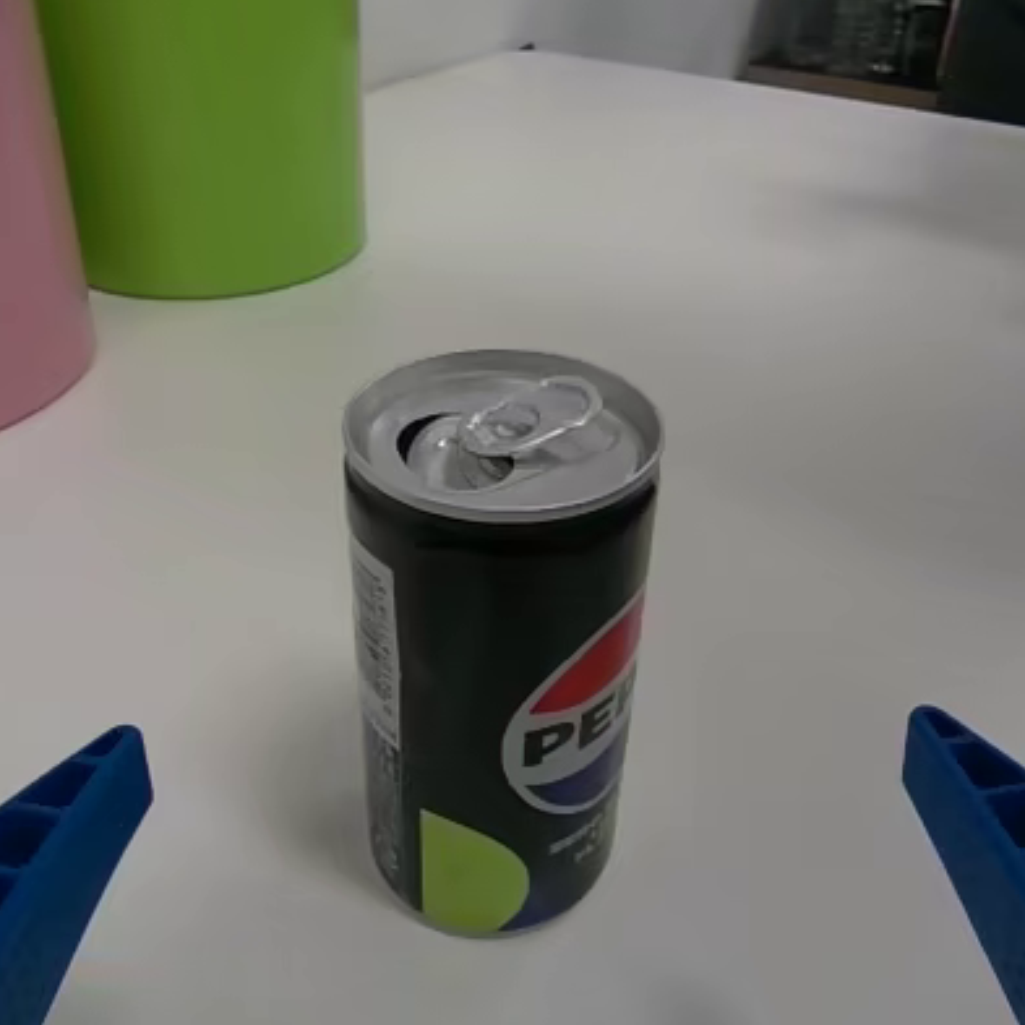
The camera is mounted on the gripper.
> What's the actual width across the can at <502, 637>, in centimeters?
4.8cm, roughly.
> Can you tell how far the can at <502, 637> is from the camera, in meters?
Maybe 0.158m.
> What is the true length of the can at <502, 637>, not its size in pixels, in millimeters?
I make the can at <502, 637> about 112mm.
